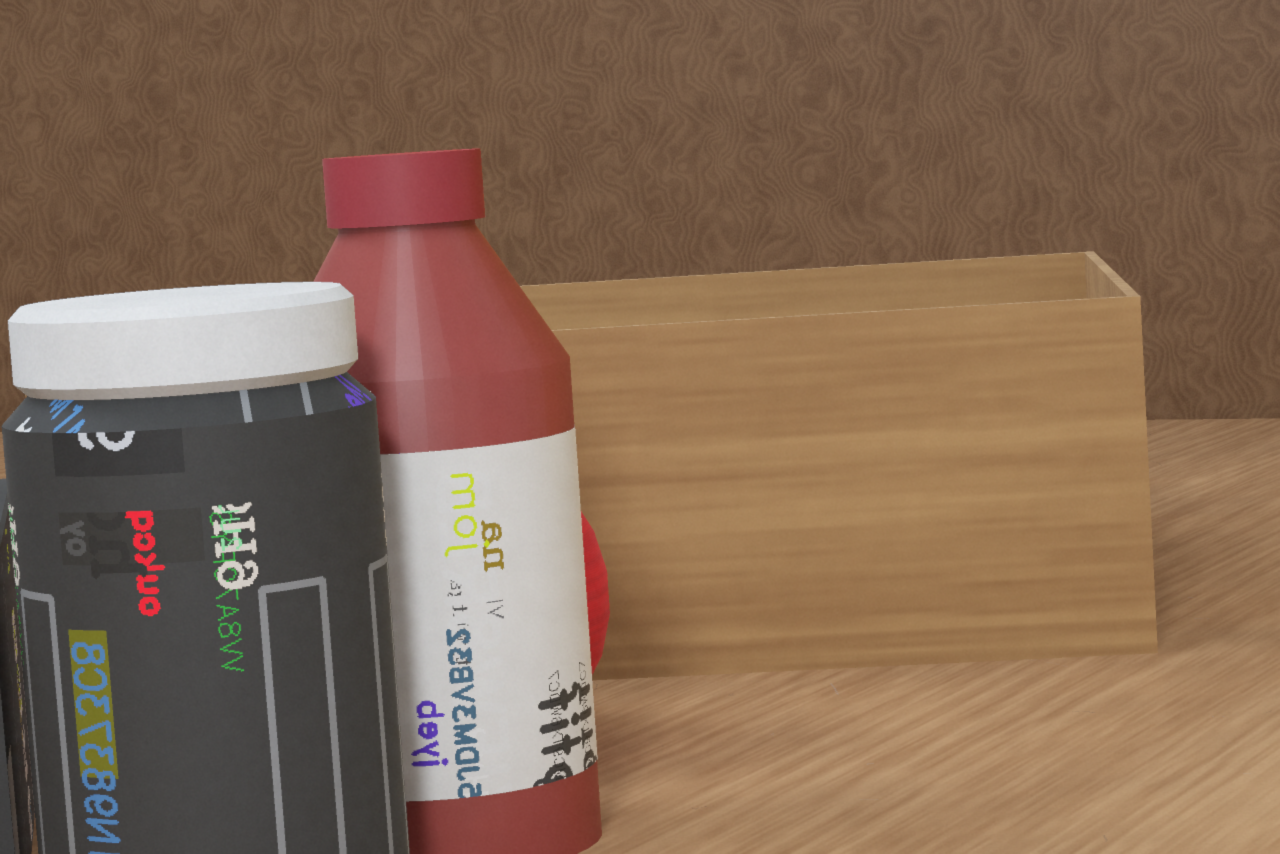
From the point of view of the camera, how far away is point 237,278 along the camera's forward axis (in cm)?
148.1

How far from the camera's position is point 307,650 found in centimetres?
53.0

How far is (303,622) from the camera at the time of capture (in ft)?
1.74

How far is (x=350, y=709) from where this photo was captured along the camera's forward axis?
1.762 ft

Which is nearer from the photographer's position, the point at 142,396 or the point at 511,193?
the point at 142,396

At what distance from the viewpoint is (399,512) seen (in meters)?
0.58

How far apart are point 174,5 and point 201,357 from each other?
0.99 meters

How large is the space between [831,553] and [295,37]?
0.74m

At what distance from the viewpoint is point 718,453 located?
76.9cm

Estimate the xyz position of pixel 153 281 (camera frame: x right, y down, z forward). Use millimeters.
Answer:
(-231, -69, 1505)

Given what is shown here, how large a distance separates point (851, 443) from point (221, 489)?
0.27m

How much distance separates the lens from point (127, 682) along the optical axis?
525mm

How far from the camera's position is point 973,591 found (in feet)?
2.52

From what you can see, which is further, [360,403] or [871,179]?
[871,179]

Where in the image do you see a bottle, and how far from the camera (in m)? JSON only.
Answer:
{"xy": [471, 512], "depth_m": 0.580}

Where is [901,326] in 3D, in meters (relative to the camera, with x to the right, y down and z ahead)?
(0.063, -0.024, 0.762)

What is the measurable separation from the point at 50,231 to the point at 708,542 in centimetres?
82.5

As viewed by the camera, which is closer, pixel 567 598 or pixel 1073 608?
pixel 567 598
